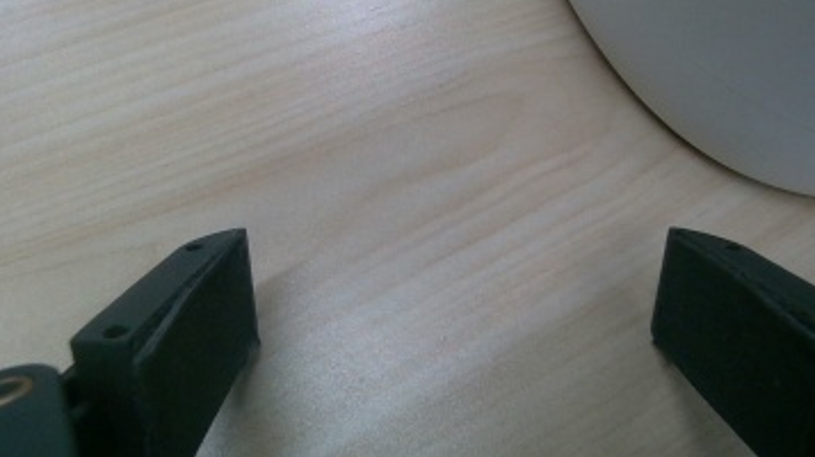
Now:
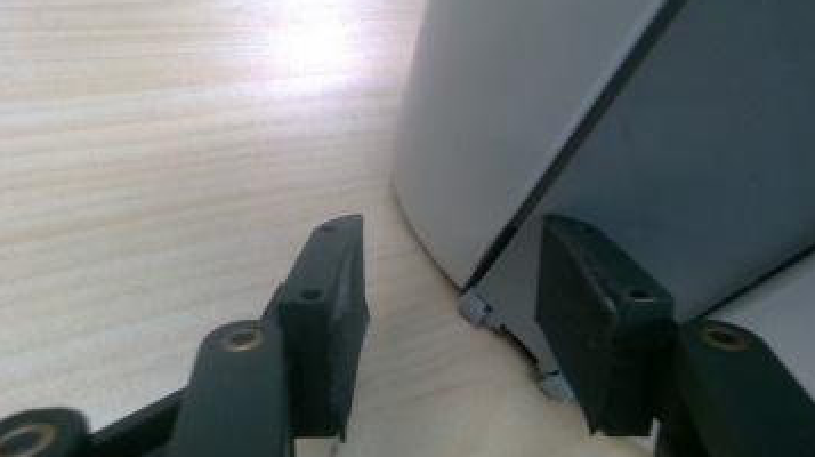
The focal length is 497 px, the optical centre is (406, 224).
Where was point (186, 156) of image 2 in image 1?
out of view
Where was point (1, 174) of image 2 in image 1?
[39, 12]
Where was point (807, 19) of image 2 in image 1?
out of view
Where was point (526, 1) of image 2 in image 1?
out of view
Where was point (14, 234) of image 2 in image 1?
[58, 52]
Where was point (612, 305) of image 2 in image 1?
on the gripper
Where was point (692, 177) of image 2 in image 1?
out of view
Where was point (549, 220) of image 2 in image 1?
on the gripper
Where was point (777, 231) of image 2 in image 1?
out of view
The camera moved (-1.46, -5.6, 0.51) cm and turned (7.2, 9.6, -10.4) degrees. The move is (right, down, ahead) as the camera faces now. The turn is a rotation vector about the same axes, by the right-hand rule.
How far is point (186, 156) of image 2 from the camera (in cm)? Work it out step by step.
Same point in image 1: out of view, so can't triangulate
Depth by eye ≈ 15.6 cm
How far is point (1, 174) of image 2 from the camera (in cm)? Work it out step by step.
Same point in image 1: (39, 12)
Lens distortion: small
Without the rotation = (39, 12) rotated by (-7.2, -9.6, 10.4) degrees = (-36, -17)
Parallax in y = -17 - 174 = -191 px
Pixels from centre = -17 - 224 = -241 px
Depth = (focal length · move down - pixels from centre · move ahead) / parallax = (497 · (-5.6) - (-241) · 0.51) / (-191) = (-2783.2 - (-122.91)) / (-191) = -2660.29 / (-191) = 13.9 cm
